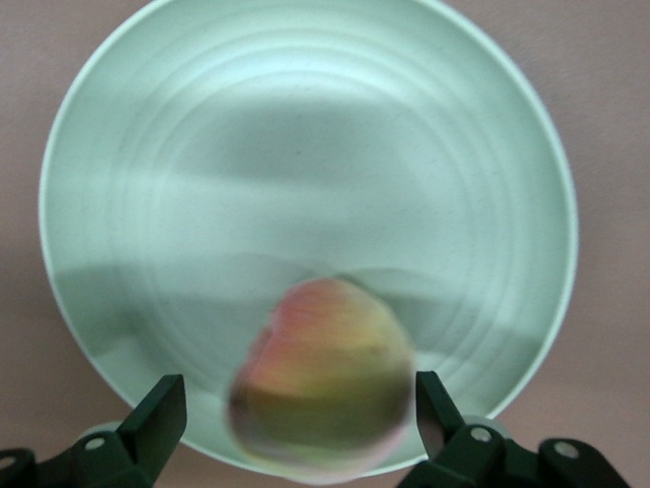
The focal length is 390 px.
The spot at 593,74 and the spot at 580,280 differ in depth, and the closer of them is the spot at 593,74.
The depth of the peach located at 323,379 is 5.8 inches.
Measured from the camera, the green plate located at 306,153 is 6.5 inches away.
